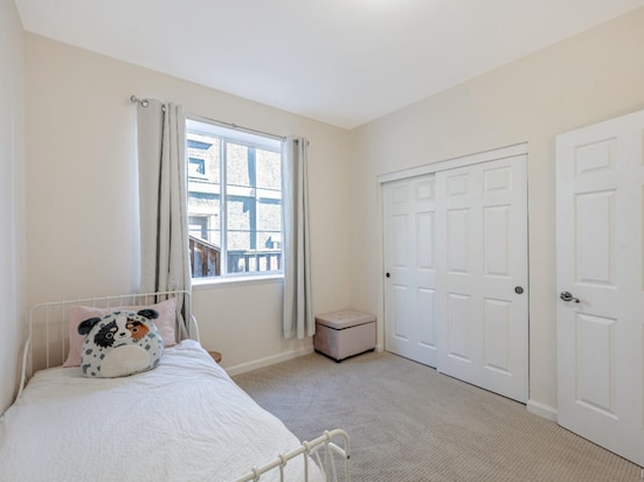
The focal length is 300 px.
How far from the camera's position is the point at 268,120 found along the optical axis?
3.13 m

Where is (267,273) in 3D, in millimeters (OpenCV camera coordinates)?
(-616, 361, 3290)

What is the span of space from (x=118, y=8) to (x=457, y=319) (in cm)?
350

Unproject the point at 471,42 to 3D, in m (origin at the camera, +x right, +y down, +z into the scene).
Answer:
(1.06, -1.42, 2.23)

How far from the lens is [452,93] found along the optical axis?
2.85m

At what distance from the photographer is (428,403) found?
2.45m

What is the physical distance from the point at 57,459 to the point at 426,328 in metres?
2.97

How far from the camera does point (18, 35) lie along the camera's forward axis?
69.8 inches

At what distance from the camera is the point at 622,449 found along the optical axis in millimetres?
1863

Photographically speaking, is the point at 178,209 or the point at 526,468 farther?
the point at 178,209

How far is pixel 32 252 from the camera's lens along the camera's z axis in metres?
1.92

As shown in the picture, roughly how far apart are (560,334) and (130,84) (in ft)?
12.1

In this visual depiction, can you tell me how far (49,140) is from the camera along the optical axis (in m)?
1.99

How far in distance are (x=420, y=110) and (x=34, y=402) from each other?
3.62 meters

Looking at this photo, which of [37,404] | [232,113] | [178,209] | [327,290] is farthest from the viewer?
[327,290]

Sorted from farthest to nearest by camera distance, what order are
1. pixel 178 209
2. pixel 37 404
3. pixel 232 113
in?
pixel 232 113 → pixel 178 209 → pixel 37 404

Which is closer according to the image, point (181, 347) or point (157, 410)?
point (157, 410)

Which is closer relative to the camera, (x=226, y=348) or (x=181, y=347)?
(x=181, y=347)

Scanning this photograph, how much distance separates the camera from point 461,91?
2.80 meters

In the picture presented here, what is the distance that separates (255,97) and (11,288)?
2.41m

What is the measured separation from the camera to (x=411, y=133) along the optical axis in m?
3.20

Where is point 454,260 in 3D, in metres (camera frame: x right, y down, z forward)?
(1.24, 0.19, 2.93)

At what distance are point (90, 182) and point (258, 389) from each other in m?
2.13
